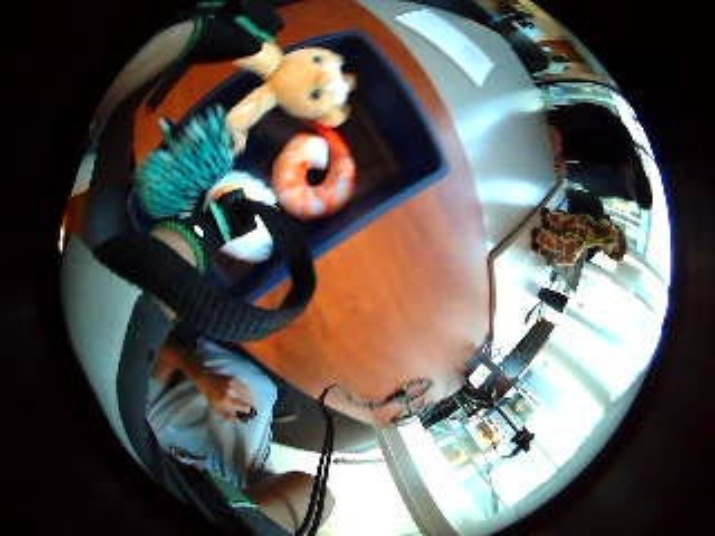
Taking depth into account, the spot at pixel (x=512, y=222) and the spot at pixel (x=459, y=219) are 0.24 metres apart.
Comparing the spot at pixel (x=383, y=280) with the spot at pixel (x=512, y=222), the object at greater depth is the spot at pixel (x=512, y=222).
Measured in 3D, the distance from the spot at pixel (x=447, y=170) to the spot at pixel (x=385, y=358) is 0.42 metres.
The spot at pixel (x=396, y=403) appears at a camera distance of 0.48 metres.
Measured point to point, the spot at pixel (x=396, y=403) and the spot at pixel (x=383, y=280) are 0.52 metres apart.
